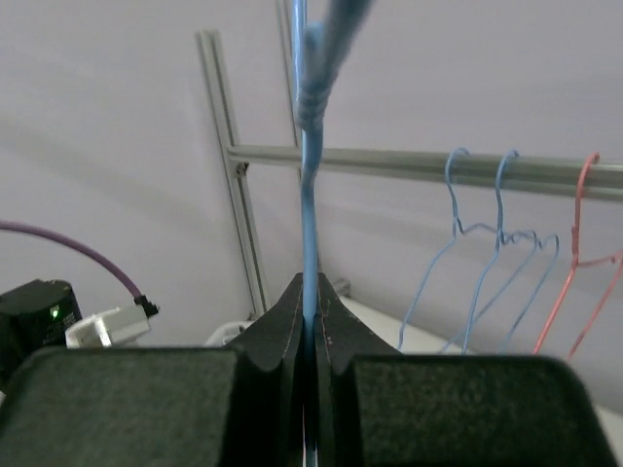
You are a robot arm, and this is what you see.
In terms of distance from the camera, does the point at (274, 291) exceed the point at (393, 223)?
Yep.
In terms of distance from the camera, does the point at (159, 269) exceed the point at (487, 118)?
Yep.
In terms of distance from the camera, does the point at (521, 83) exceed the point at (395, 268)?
Nope.
